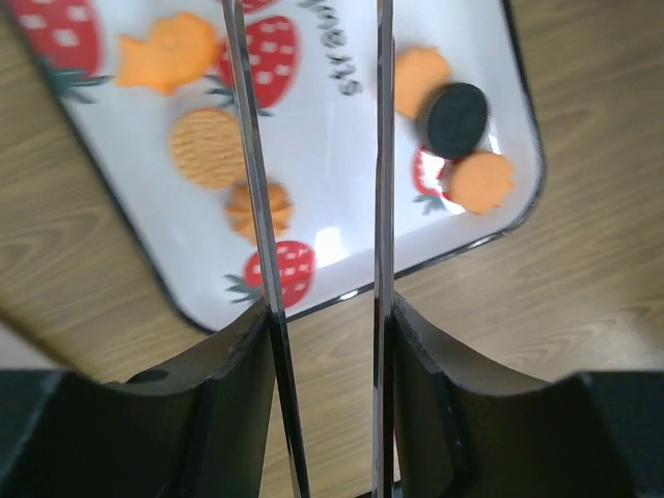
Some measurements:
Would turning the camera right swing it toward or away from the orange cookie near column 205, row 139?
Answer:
Away from.
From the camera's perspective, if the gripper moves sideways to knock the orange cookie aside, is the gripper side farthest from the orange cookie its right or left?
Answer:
Right.
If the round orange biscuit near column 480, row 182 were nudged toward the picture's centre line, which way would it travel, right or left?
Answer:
Left.
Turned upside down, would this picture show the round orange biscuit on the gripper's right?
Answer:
No.
